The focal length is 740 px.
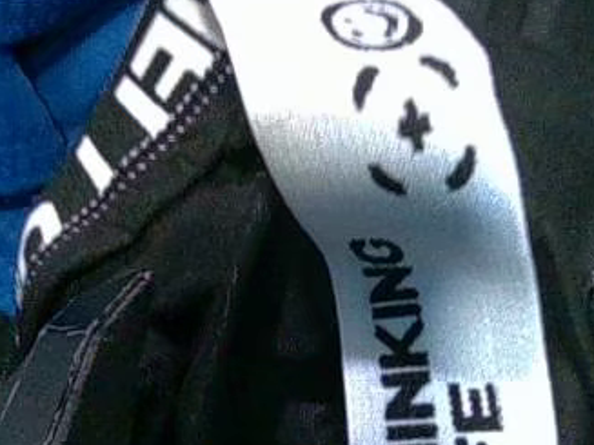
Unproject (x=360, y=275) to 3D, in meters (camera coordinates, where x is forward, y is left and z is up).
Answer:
(0.104, -0.009, -0.007)

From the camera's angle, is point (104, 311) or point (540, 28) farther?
point (540, 28)

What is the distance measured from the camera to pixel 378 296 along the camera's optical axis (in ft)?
0.344

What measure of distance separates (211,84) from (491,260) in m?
0.047

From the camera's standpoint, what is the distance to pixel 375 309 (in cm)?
10.6

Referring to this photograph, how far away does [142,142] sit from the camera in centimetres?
11.5

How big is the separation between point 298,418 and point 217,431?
0.013 metres

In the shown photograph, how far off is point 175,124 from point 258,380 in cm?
4.2

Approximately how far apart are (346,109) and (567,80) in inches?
1.85

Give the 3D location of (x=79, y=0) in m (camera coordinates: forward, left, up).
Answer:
(0.122, 0.037, 0.037)

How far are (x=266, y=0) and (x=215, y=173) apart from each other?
2.8cm

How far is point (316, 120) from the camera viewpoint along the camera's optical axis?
0.304 ft

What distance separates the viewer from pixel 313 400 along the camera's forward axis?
11.8 centimetres

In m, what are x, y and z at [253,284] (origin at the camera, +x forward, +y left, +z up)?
(0.113, 0.007, -0.009)

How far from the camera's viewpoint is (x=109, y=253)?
0.112 meters

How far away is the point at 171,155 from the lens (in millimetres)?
113

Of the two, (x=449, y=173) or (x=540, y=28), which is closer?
(x=449, y=173)

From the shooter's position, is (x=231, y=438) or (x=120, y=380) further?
(x=231, y=438)

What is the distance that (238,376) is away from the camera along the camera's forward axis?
0.118 meters

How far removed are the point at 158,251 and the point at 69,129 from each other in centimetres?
3.8

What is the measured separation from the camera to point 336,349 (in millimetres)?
116
